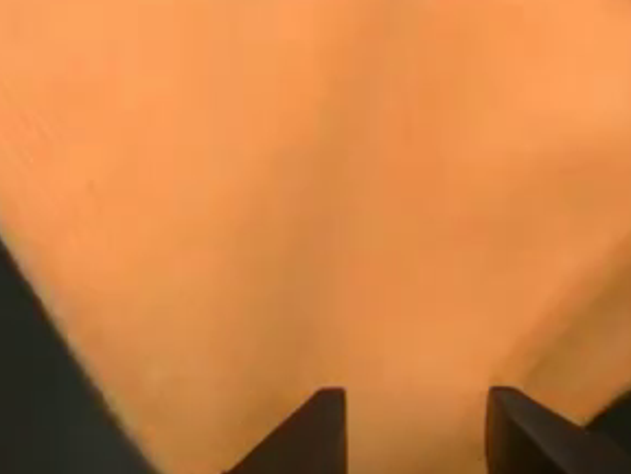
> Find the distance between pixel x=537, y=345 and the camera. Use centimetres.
12.6
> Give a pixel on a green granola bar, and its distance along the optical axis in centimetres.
Not found
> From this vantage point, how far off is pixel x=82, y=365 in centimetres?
13.3
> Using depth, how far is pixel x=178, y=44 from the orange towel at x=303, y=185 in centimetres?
4.0
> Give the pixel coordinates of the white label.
White label not found
